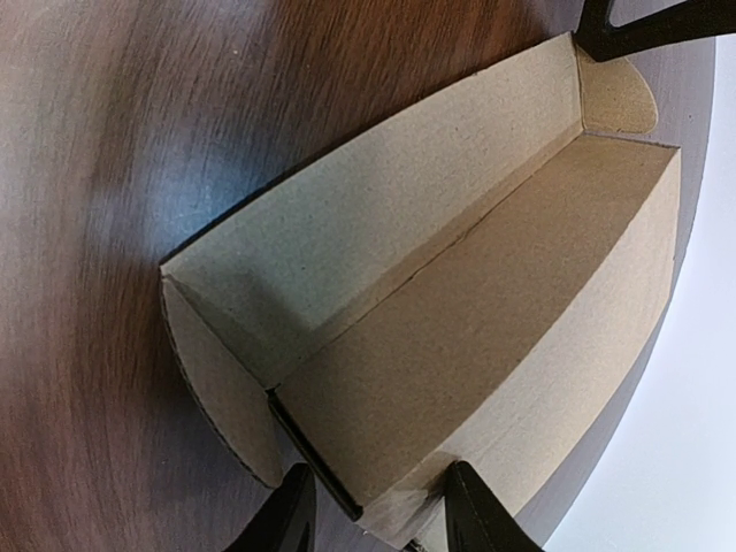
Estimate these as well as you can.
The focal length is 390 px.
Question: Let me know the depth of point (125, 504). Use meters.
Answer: Roughly 0.088 meters

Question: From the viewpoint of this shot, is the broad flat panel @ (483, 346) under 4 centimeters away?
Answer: No

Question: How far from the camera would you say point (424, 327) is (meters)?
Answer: Roughly 0.108 meters

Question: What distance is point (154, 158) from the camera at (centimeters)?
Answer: Roughly 7.5 centimeters

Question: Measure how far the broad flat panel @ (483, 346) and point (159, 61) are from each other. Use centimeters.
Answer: Roughly 10.4 centimeters

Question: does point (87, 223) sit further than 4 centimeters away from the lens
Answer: Yes

